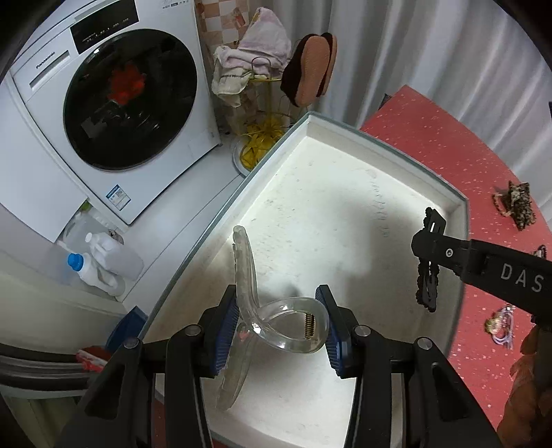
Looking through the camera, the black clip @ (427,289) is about five inches away.
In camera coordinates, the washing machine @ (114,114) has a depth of sixteen inches.
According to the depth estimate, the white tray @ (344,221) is seven inches from the camera.
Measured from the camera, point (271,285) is six inches away.
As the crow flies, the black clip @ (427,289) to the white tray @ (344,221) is four inches.
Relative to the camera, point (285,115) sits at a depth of thirty-six inches.
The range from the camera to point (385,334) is six inches.
